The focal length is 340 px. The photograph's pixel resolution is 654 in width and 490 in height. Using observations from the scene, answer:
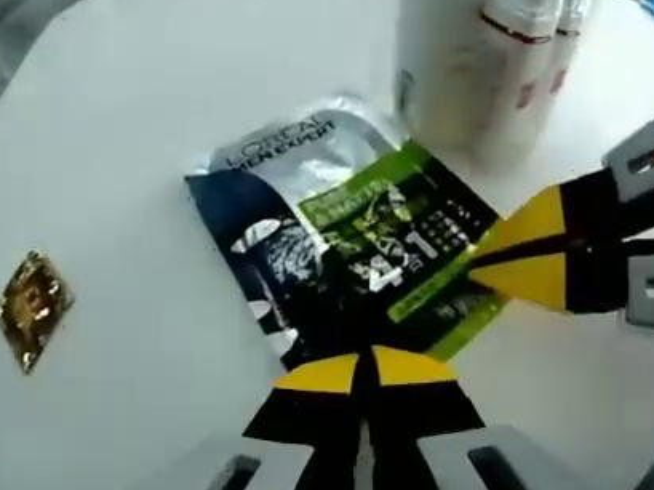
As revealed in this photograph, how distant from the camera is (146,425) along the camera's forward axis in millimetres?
116

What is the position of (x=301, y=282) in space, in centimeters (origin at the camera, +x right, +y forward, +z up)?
(-1.1, 14.1, -1.6)

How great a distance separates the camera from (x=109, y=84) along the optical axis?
0.251 meters

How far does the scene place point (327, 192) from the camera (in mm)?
161

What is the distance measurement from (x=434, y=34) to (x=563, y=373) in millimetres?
155

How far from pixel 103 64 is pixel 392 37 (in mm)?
314

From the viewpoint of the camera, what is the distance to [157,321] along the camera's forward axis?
0.457ft

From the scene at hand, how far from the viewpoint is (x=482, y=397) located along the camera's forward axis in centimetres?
11.3

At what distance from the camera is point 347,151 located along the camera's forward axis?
0.174 m

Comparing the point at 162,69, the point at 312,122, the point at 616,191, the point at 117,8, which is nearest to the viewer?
the point at 616,191

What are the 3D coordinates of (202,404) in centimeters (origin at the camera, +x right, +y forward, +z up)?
(-5.1, 12.1, -6.6)

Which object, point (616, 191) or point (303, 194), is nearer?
point (616, 191)

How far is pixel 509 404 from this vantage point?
4.32 inches

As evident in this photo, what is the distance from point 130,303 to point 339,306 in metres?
0.101

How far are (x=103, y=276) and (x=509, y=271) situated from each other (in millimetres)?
190

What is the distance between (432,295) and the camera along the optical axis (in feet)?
0.438

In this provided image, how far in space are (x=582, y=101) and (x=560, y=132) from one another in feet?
0.195

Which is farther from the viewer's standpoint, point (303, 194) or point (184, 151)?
point (184, 151)

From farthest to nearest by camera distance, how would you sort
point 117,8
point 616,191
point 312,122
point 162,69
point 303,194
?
point 117,8 > point 162,69 > point 312,122 > point 303,194 > point 616,191

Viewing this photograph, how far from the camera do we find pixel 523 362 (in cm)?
11.7

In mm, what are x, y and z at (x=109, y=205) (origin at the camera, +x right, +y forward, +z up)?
(-132, 175, 19)

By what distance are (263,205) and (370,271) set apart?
0.195ft

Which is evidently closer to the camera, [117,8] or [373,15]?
[373,15]
